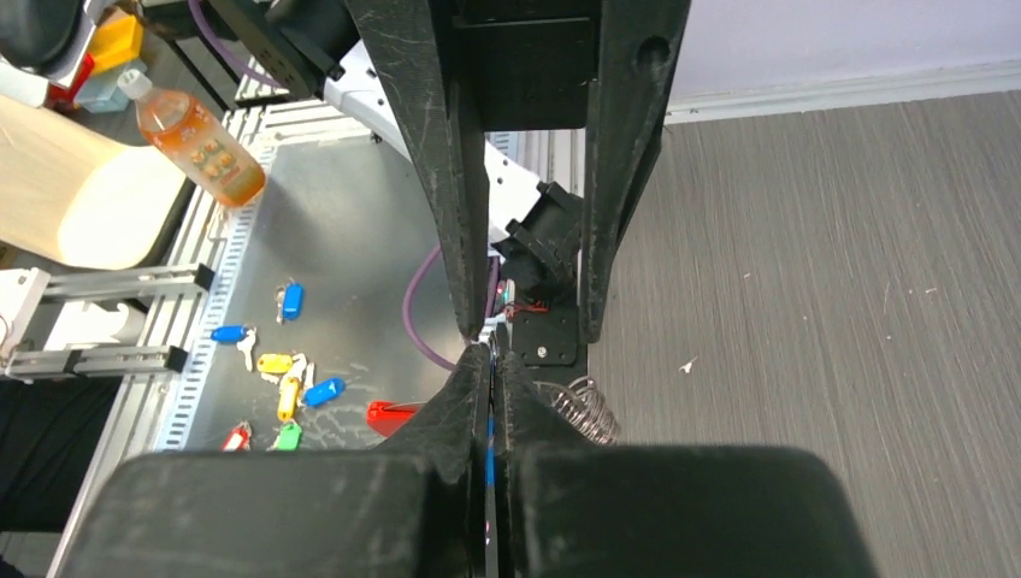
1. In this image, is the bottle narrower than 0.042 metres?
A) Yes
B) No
B
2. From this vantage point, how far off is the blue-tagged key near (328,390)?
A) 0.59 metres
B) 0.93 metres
A
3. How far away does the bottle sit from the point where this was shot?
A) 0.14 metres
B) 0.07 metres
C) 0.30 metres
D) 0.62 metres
D
